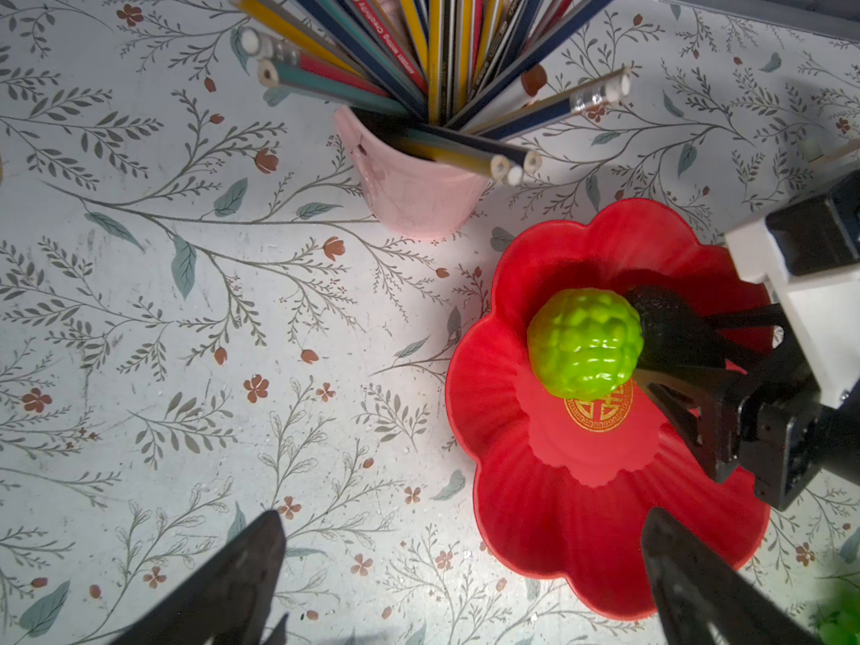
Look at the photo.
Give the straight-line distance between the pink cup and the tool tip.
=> 15 cm
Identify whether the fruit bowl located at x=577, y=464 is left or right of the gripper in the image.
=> Right
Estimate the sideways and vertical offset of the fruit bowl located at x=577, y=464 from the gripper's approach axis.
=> 9 cm right, 13 cm down
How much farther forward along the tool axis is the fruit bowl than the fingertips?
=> 14 cm
